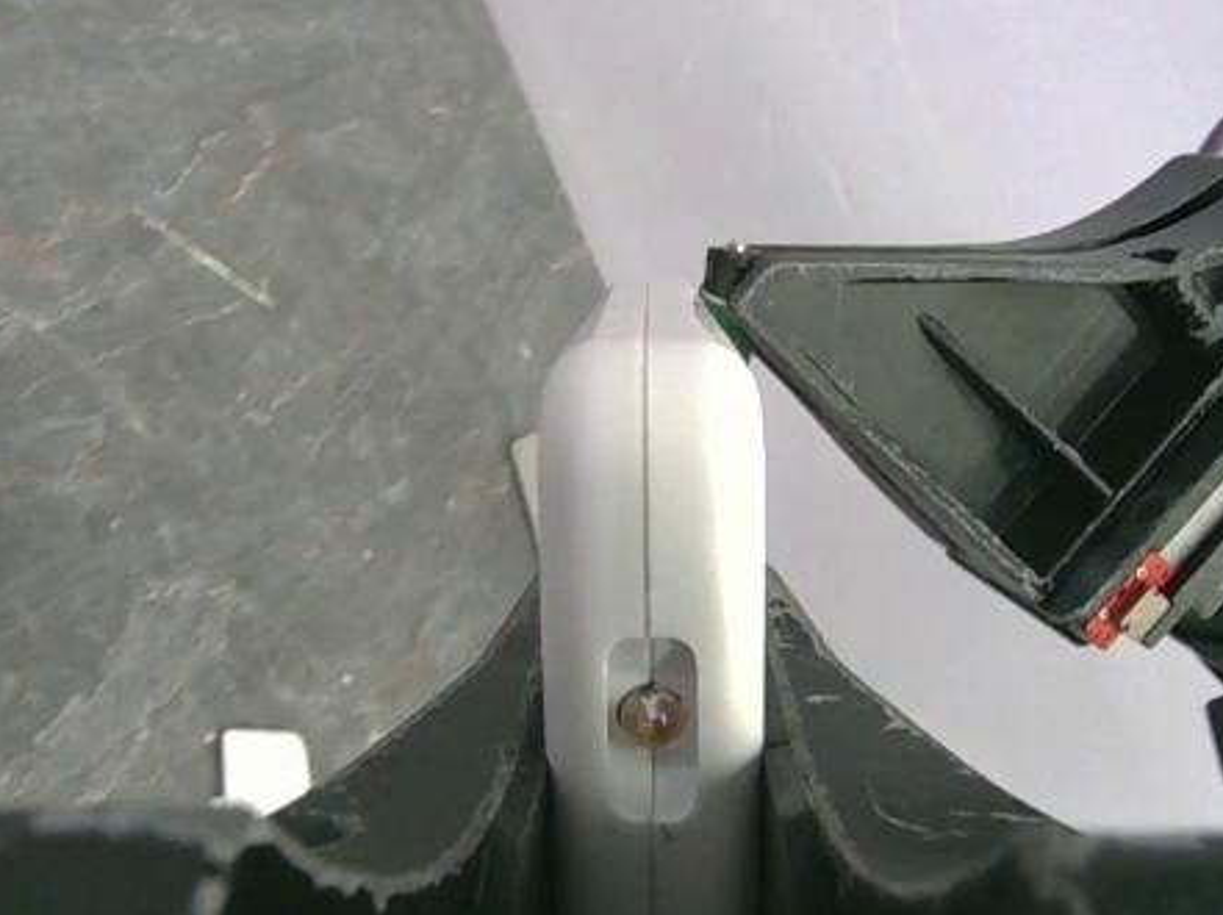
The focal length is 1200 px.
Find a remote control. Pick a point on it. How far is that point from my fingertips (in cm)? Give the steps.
Where the fingertips would meet: at (660, 591), depth: about 14.9 cm
Remote control: at (655, 605), depth: about 8.8 cm
Forward = object depth - fingertip depth = 8.8 - 14.9 = -6.1 cm
Right of the fingertips: about 0.0 cm
Down from the fingertips: about -0.7 cm
Distance = sqrt(forward^2 + right^2 + down^2) = sqrt((-6.1)^2 + 0.0^2 + (-0.7)^2) = 6.1 cm
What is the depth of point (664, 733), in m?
0.089
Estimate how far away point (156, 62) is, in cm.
48.4
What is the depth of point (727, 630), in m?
0.088
